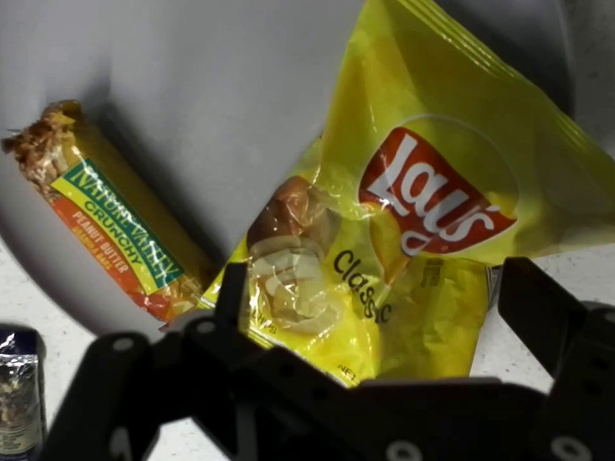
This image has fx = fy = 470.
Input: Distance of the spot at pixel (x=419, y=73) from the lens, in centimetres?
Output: Approximately 16.1 cm
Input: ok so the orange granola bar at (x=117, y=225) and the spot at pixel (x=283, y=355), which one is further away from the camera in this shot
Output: The orange granola bar at (x=117, y=225)
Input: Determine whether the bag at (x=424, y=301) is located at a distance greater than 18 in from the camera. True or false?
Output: False
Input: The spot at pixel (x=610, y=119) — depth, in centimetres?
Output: Approximately 19.9 cm
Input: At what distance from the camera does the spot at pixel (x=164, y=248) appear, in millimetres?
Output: Approximately 210 mm
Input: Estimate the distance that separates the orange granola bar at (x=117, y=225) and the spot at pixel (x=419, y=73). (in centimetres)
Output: Approximately 14.1 cm
